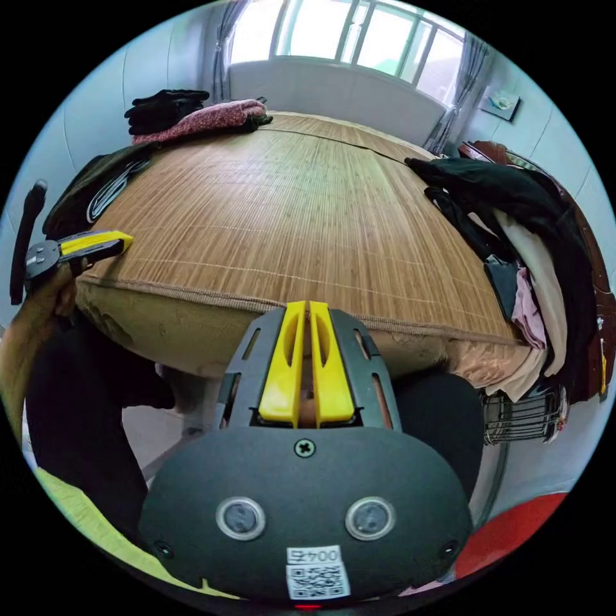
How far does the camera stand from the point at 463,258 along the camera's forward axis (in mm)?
348

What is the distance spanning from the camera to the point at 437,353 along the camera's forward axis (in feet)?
0.78

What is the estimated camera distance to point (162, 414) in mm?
639

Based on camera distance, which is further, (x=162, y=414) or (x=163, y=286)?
(x=162, y=414)

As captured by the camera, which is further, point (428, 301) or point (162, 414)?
point (162, 414)

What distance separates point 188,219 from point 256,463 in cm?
36.8

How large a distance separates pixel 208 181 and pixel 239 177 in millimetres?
74

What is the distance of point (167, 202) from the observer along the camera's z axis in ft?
0.89

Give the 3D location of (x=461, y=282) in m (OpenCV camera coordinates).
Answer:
(0.320, -0.068, 0.300)

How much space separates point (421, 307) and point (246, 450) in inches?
11.18

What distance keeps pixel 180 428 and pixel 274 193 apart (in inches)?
40.14

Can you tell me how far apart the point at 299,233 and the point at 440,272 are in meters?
0.28

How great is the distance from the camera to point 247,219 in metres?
0.27

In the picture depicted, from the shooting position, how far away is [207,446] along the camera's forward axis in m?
0.04

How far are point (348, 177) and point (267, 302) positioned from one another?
43.2cm

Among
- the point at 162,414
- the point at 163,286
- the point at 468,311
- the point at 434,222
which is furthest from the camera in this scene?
the point at 162,414

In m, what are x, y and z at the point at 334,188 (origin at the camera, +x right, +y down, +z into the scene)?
(0.056, -0.292, 0.359)

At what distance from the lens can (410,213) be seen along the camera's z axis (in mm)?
379

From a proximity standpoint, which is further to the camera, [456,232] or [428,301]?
[456,232]

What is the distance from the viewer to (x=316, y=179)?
364mm

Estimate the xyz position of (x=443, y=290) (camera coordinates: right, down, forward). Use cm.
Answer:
(24.1, -4.4, 27.5)

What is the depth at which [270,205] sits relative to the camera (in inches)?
11.64

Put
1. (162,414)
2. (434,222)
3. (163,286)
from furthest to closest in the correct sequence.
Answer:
(162,414)
(434,222)
(163,286)
